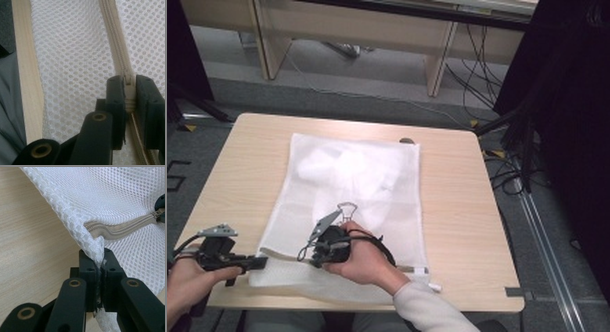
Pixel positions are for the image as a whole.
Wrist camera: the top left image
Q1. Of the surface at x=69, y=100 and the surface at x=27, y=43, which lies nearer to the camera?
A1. the surface at x=69, y=100

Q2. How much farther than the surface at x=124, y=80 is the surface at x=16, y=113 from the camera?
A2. 125 mm

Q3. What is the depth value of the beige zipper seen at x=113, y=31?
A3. 117 mm

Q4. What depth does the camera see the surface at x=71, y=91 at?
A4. 111 mm

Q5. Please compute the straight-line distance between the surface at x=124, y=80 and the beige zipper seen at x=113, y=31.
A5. 39 mm

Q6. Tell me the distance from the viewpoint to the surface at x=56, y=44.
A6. 129 mm

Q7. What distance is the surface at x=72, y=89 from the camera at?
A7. 111 mm

